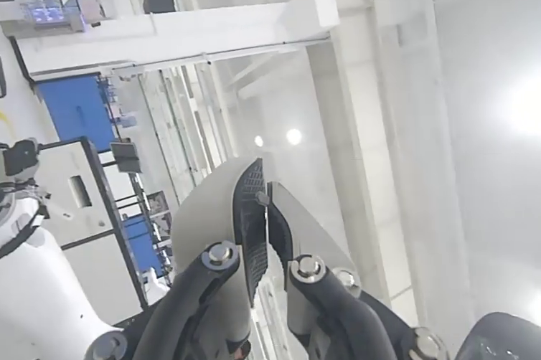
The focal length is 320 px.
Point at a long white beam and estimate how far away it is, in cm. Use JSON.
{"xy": [146, 41], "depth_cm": 331.4}
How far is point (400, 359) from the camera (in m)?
0.072
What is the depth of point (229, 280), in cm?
8.9
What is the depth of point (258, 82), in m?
4.209
